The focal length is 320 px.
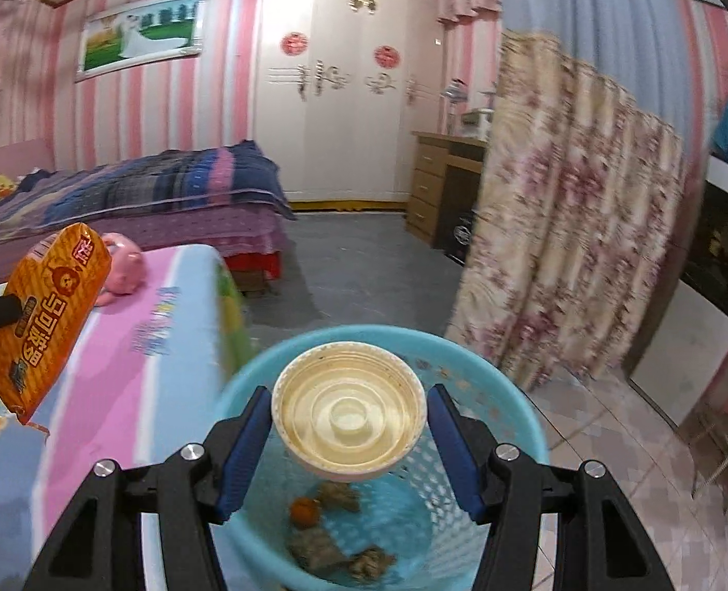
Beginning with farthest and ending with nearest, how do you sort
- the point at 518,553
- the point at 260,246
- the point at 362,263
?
the point at 362,263 → the point at 260,246 → the point at 518,553

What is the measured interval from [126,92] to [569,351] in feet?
11.850

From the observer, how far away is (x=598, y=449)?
715 mm

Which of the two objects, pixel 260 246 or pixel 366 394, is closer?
pixel 366 394

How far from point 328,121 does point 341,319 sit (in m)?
1.770

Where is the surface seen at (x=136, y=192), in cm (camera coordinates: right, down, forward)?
(-82.0, -38.5, 90.2)

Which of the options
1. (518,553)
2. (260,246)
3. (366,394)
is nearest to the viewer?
(518,553)

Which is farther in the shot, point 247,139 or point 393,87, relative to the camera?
point 247,139

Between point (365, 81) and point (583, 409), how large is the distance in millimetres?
2569

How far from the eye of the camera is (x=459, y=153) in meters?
1.690

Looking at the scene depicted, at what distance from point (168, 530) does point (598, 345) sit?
3.793 feet

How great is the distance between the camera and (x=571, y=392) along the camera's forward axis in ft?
3.059

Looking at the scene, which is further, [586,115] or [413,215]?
[413,215]

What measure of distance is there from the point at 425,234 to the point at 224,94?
7.210ft

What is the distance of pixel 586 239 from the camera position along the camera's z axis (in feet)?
2.086

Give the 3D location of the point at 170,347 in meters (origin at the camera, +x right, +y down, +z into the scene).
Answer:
(-0.193, 0.051, 0.274)

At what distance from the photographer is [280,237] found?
111.7 centimetres

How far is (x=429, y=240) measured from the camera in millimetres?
2061

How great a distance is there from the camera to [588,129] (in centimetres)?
49.8

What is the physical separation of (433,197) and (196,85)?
232.8 cm

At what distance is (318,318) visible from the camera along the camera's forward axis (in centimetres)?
123.5

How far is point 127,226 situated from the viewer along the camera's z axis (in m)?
0.903

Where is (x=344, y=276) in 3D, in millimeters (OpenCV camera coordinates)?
(-97, -93, 1560)
